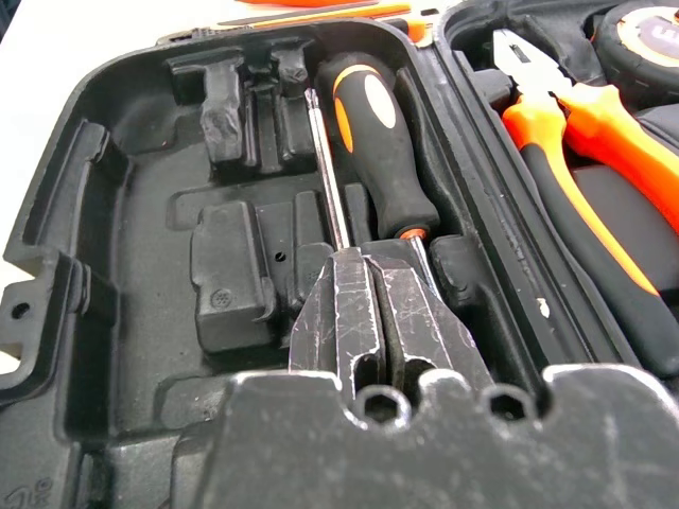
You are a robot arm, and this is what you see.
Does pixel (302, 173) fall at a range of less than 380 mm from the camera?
Yes

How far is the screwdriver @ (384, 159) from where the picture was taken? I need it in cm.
14.4 cm

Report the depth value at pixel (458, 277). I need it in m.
0.120 m

